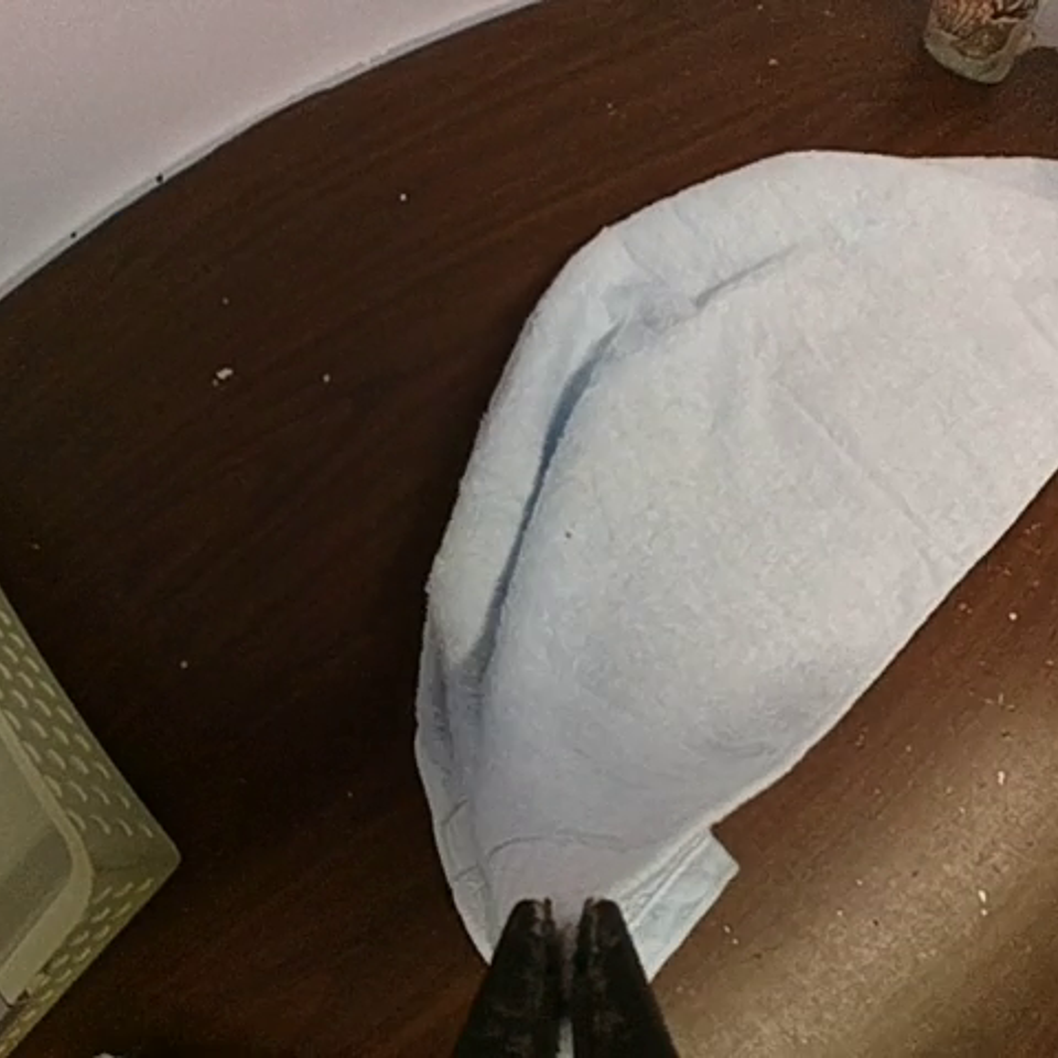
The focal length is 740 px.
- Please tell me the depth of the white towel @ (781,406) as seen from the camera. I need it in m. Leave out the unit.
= 0.321
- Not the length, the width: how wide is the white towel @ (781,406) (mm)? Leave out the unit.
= 207
